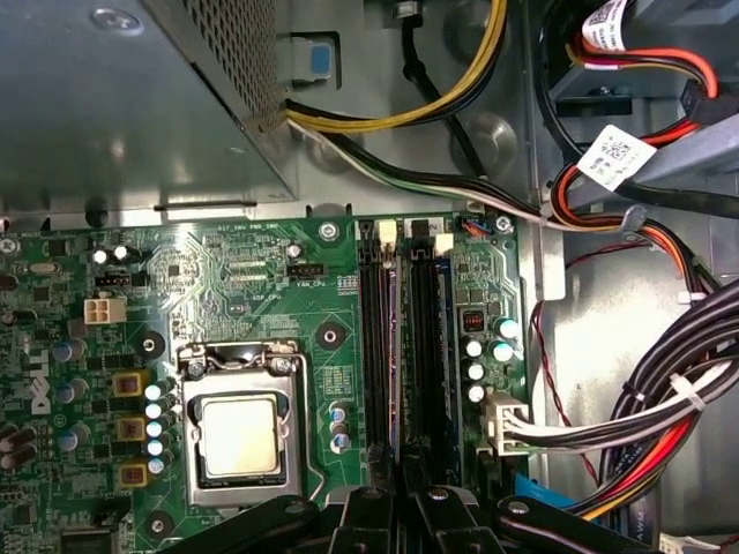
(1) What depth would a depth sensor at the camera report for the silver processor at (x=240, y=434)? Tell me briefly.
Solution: That's 183 millimetres.
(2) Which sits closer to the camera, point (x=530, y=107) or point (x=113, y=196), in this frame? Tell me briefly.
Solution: The nearer one is point (x=113, y=196).
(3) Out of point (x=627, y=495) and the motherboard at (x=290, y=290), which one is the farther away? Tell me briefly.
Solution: I think the motherboard at (x=290, y=290).
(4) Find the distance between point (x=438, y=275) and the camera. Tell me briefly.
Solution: Depth: 175 millimetres.
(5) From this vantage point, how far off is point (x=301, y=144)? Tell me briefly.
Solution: Looks like 201 millimetres.
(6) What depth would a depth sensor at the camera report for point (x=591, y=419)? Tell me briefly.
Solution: I'd estimate 208 millimetres.
